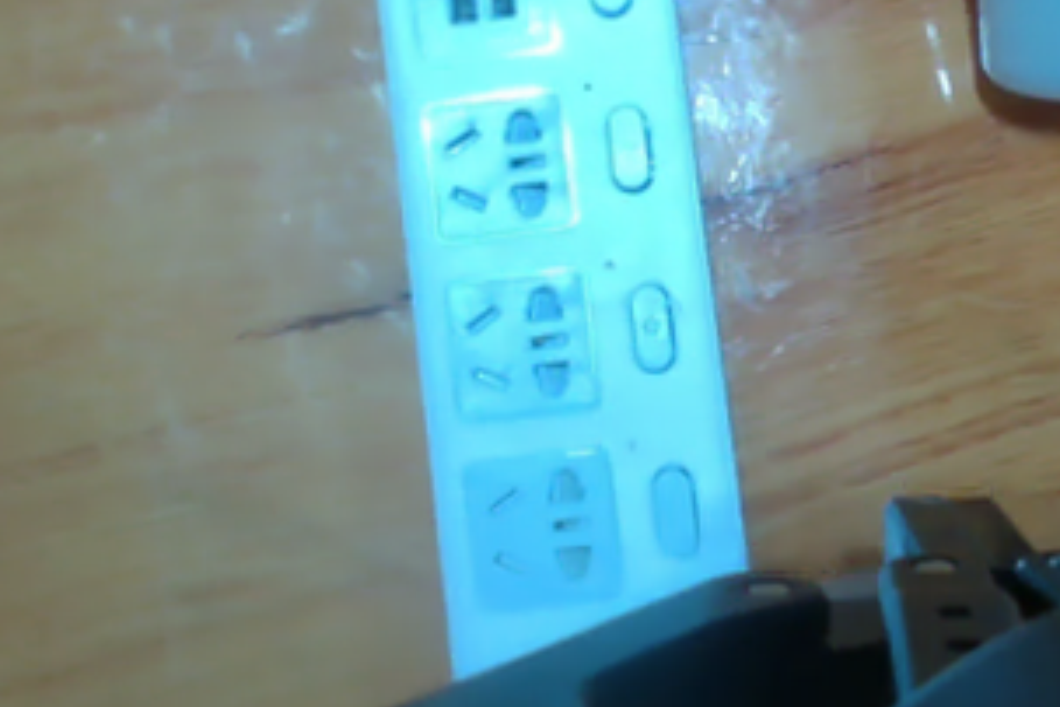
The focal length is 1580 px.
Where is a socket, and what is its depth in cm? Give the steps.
Location: (519, 320)
Edges: (454, 354), (590, 337)
Apparent span = sqrt((590 - 454)**2 + (354 - 337)**2) = 137 px
True span ~ 3.1 cm
Depth = focal length * true span / apparent span = 1580 * 3.1 / 137 = 35.8 cm
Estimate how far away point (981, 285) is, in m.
0.398
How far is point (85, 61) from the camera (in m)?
0.400
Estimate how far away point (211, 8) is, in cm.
40.2
